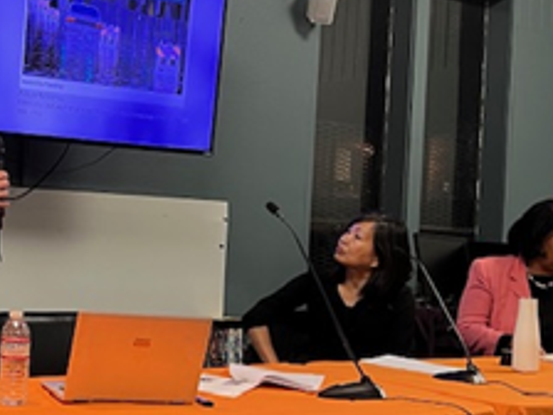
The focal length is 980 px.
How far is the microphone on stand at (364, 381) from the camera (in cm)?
192.8
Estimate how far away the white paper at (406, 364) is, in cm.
253.9
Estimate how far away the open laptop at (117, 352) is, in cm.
167.0
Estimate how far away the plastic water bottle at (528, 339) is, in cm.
252.7
